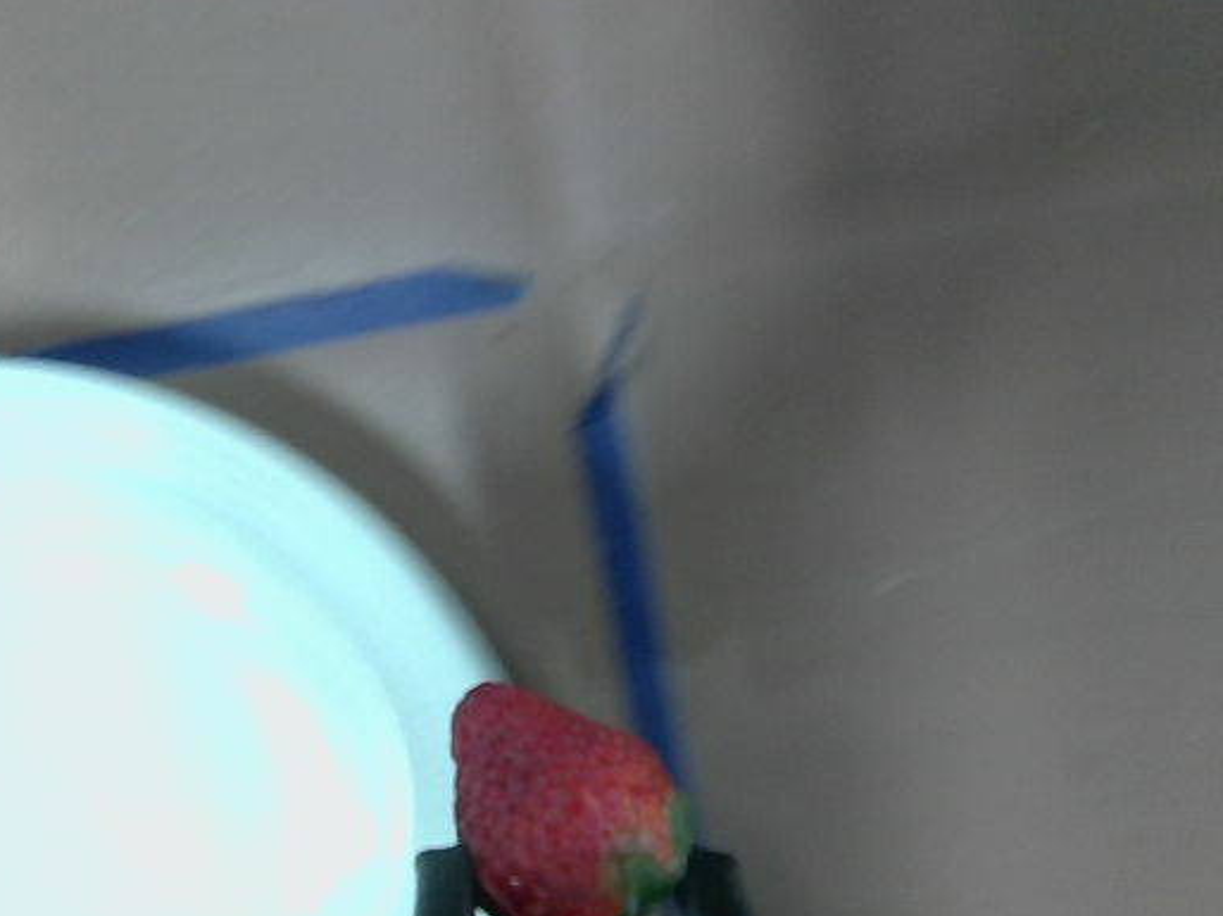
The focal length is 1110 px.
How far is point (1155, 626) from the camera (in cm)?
22.8
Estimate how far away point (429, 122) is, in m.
0.204
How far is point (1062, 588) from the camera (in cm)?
22.7
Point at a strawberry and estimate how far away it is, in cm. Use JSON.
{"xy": [569, 807], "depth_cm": 14.4}
